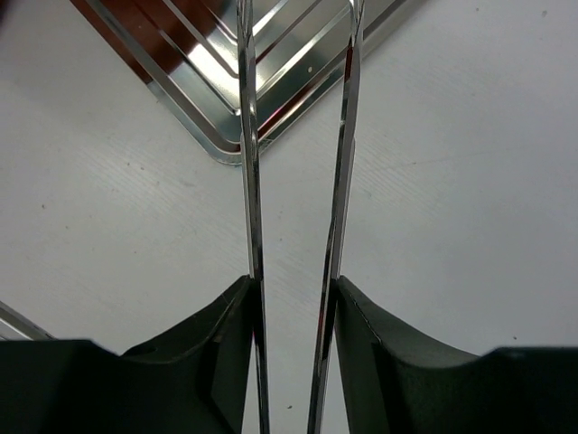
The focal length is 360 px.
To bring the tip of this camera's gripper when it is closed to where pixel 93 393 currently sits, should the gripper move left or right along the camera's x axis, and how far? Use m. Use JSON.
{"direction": "left", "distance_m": 0.020}

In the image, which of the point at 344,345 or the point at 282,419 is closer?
the point at 344,345

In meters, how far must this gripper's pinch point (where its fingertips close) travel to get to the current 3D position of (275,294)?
0.20

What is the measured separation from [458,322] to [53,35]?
0.47 metres

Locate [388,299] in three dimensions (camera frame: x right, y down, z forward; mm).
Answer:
(87, 72, 332)

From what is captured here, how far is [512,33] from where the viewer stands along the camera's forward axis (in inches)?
11.73

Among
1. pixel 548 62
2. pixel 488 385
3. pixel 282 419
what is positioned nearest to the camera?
pixel 488 385

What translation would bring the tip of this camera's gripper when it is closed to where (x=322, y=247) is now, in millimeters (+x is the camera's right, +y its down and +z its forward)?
(26, 5, 183)

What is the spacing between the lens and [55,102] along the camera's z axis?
1.114 feet

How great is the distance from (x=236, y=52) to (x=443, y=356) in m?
0.32

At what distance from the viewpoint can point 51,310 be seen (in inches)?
14.30

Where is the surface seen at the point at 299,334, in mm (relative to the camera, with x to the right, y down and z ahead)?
(3, 108, 343)

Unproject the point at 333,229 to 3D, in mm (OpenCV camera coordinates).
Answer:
(35, 6, 329)

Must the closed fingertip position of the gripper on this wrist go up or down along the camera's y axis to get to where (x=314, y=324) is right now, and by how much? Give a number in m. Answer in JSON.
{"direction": "down", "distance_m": 0.079}

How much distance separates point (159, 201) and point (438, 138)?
264 mm

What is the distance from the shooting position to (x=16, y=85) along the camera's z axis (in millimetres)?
341

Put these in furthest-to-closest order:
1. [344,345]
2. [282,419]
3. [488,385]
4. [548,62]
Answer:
[282,419] > [548,62] > [344,345] > [488,385]

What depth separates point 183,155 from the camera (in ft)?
1.10

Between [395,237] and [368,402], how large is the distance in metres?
0.26

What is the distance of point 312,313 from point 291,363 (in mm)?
55

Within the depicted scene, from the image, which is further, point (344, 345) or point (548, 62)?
point (548, 62)

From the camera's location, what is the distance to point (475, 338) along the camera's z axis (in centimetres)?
32.9

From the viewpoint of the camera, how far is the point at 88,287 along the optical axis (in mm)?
357

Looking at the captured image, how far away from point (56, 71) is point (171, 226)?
184 mm

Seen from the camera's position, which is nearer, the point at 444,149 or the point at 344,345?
the point at 344,345

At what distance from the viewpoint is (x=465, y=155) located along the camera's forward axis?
1.025 feet

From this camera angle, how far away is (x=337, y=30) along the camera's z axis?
1.011 ft
